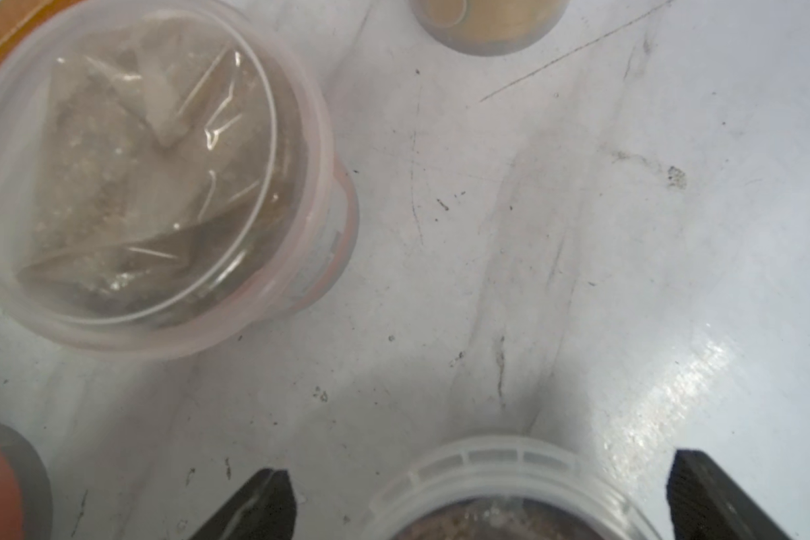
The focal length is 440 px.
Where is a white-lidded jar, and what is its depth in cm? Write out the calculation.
Location: (157, 198)
Edge pixels: (83, 2), (206, 347)
Apparent size = √((206 - 83)² + (347 - 2)²) = 366 px
Real size ≈ 7.4 cm
Distance = focal length · real size / apparent size = 440 · 7.4 / 366 = 8.9 cm
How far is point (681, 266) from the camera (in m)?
0.14
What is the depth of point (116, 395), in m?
0.14
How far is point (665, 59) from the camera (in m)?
0.15
